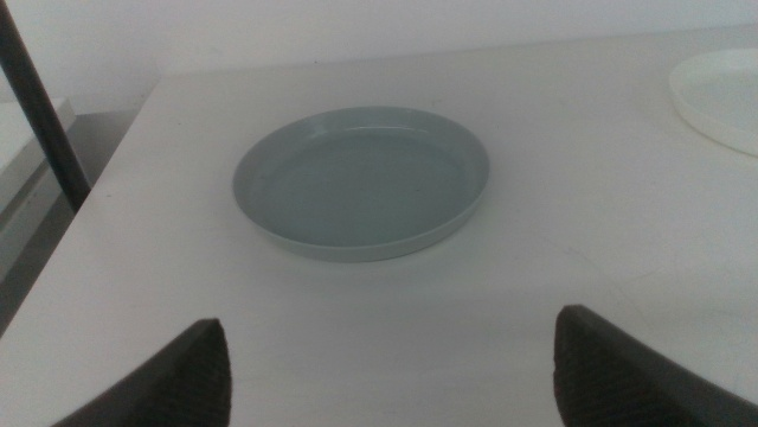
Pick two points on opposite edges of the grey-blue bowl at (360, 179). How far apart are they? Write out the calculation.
True span ≈ 18.2 cm
Edge pixels: (233, 184), (486, 184)
Apparent span = 486 - 233 = 253 px
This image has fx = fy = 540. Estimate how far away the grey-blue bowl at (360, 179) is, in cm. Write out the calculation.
Distance = focal length · true span / apparent span = 540 · 18.2 / 253 = 38.8 cm
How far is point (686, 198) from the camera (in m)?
0.365
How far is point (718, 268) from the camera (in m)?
0.308
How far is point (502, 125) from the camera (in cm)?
46.9
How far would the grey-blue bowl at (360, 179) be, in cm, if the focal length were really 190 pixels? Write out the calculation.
Distance = focal length · true span / apparent span = 190 · 18.2 / 253 = 13.7 cm
